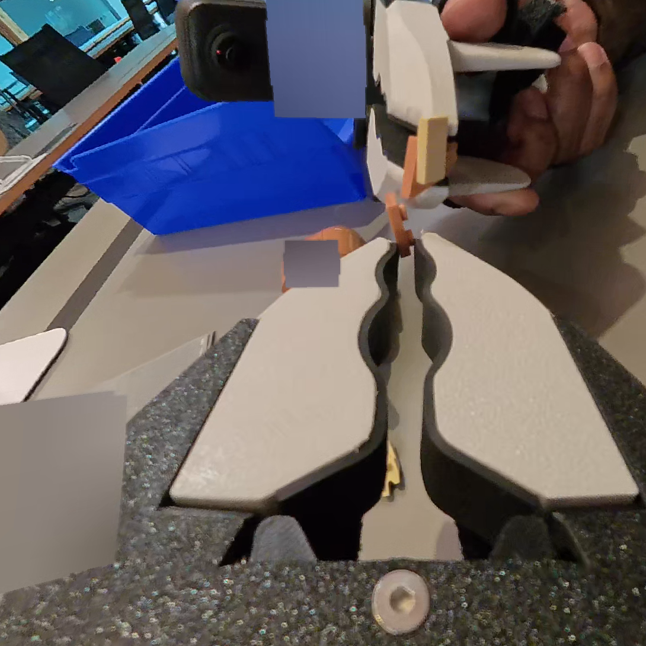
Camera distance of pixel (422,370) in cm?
about 22.0 cm
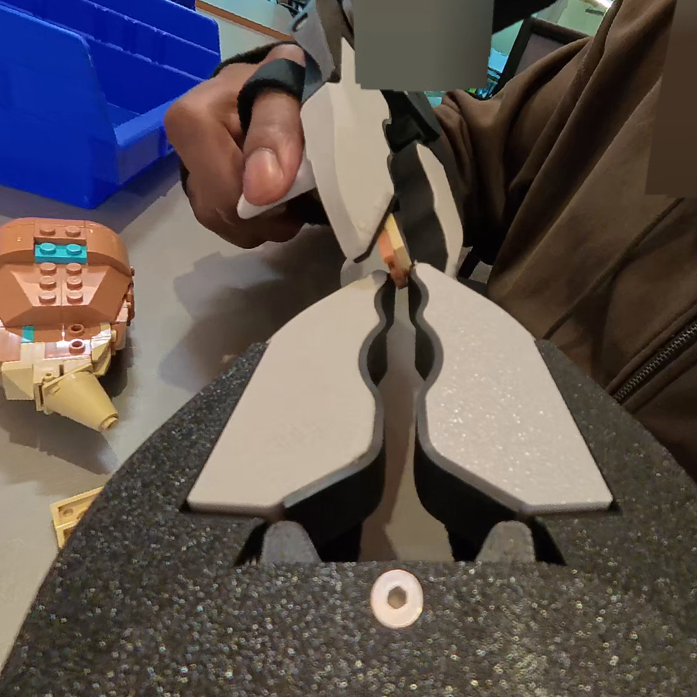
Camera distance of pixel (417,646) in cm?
about 4.9 cm
